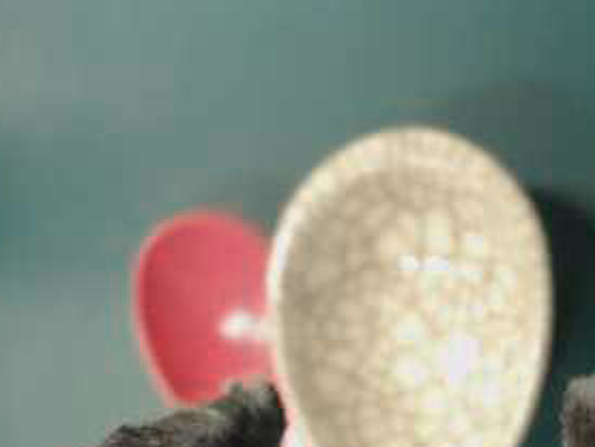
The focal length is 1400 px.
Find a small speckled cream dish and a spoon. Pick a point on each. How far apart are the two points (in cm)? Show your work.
Small speckled cream dish: pixel (409, 269), depth ≈ 30.9 cm
Spoon: pixel (202, 263), depth ≈ 32.4 cm
Gap across the image ≈ 4.8 cm
Depth gap = 32.4 - 30.9 = 1.5 cm
Straight-line distance = √(gap across the image² + depth gap²) = √(4.8² + 1.5²) = 5.0 cm
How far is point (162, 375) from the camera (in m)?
0.326
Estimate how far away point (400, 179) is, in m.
0.296
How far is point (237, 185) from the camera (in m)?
0.333
